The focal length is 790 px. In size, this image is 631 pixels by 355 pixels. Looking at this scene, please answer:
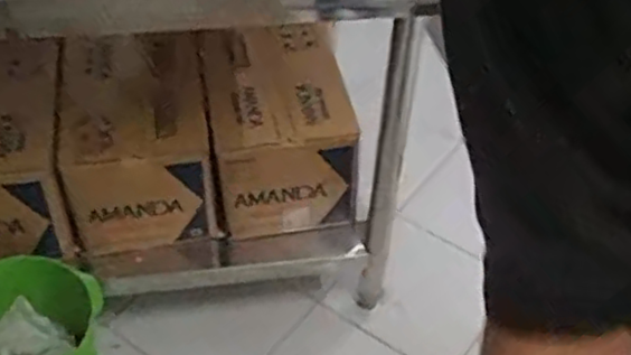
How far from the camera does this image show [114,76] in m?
1.452

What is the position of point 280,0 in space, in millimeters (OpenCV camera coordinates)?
(-46, -228, 1021)

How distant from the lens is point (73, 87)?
143.0 cm

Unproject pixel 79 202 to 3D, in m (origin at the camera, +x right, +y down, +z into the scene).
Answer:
(-0.422, 0.044, 1.407)

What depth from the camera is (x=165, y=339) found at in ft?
5.062

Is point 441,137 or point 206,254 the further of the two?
point 441,137

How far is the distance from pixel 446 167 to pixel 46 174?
2.847 ft

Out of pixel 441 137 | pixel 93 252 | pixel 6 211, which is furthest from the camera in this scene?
pixel 441 137

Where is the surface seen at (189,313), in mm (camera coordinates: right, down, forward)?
(-254, 273, 1586)

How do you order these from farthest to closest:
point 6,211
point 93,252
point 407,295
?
point 407,295 > point 93,252 > point 6,211

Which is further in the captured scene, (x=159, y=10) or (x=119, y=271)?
(x=119, y=271)

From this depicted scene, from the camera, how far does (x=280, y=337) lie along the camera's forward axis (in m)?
1.558

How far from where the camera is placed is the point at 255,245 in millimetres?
1490

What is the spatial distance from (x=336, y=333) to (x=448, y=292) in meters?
0.243

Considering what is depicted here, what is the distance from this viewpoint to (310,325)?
1.579 metres

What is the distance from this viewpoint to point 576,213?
0.407 m

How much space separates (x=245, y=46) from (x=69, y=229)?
46.8cm

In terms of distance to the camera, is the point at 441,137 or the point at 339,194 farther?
the point at 441,137

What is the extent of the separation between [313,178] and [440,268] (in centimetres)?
39.3

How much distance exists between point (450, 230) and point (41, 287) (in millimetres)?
832

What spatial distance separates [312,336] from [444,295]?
0.925ft

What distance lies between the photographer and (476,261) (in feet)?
5.395

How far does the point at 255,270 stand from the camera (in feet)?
4.978
